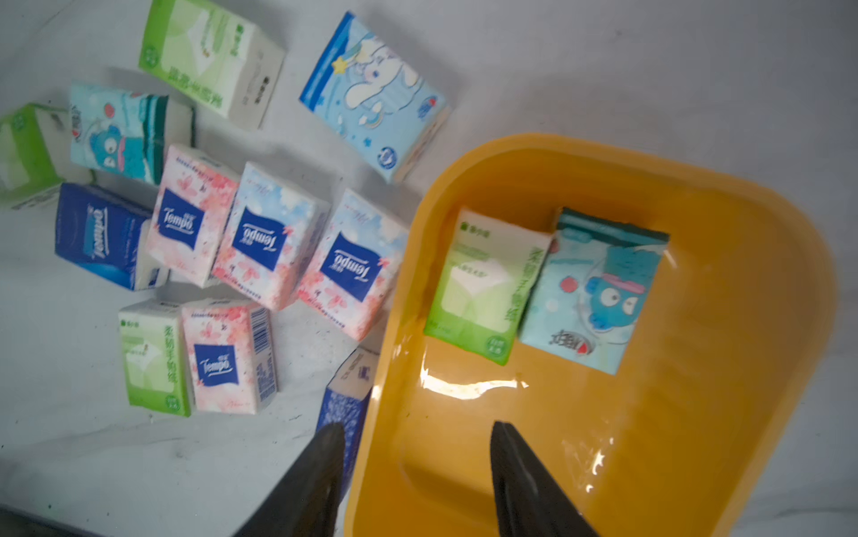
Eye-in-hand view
Question: Is the teal packet located at (591, 291) to your left, gripper-wise?
Answer: No

Question: Is the green packet located at (496, 254) to your left, gripper-wise?
Answer: No

Question: What's the image-vertical offset of the green packet located at (496, 254) from the gripper's line in the wrist camera in millimeters?
Answer: Up 23 millimetres

Question: How far ahead of your fingertips is the green packet located at (496, 254), counting only the way the gripper faces in millimeters?
Answer: 83 millimetres

Question: Distance from the jaw tips to the teal packet located at (591, 291) along the approach axis in millimeters?
Answer: 72 millimetres

Question: Seen from my wrist camera, is the teal packet located at (591, 291) above or below my line, and how far in millimeters?
Answer: Up 8 millimetres

